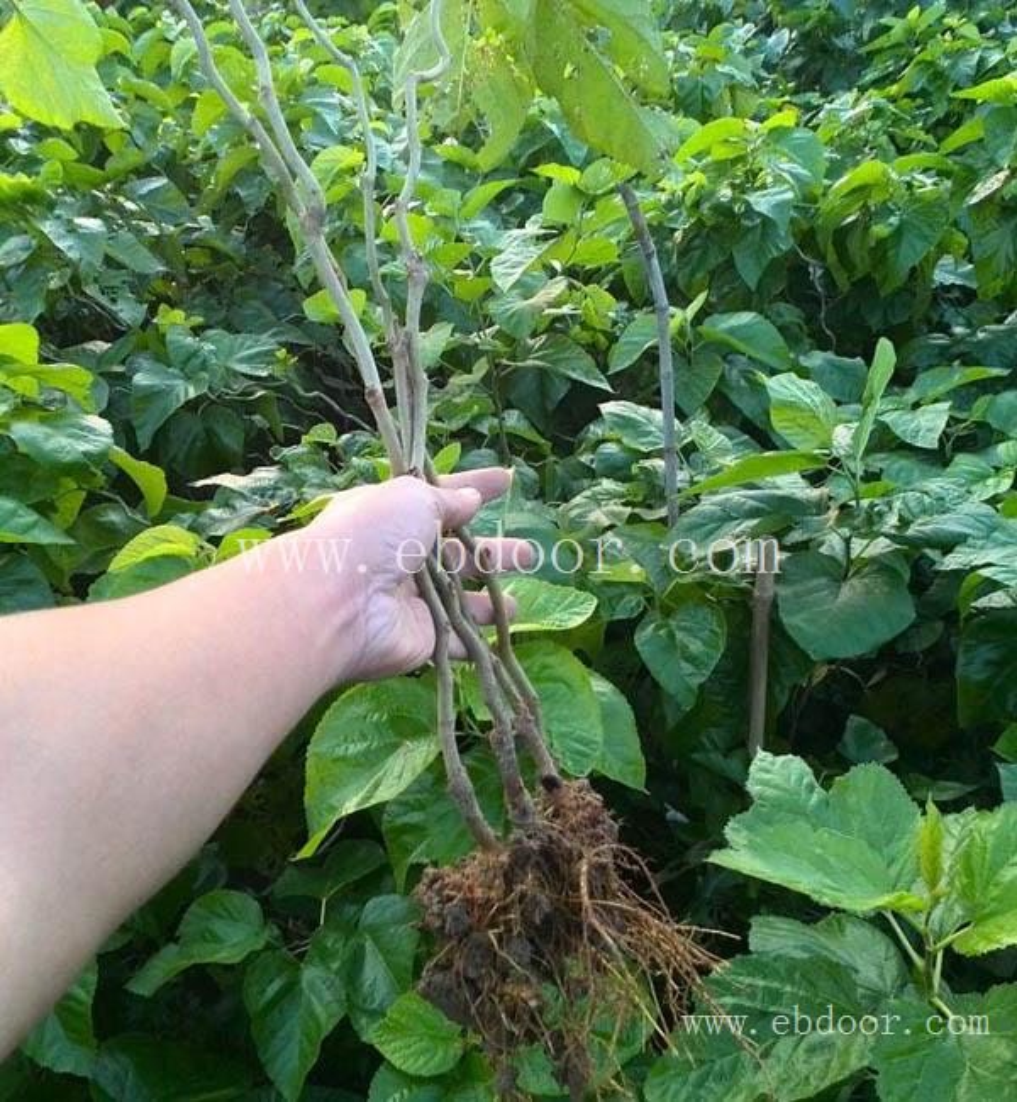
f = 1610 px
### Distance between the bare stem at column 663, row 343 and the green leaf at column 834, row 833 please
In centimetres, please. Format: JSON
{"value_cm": 46.9}

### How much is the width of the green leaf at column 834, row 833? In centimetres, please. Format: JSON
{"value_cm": 11.0}

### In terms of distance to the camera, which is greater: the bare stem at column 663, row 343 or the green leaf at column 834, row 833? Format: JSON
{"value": "bare stem"}

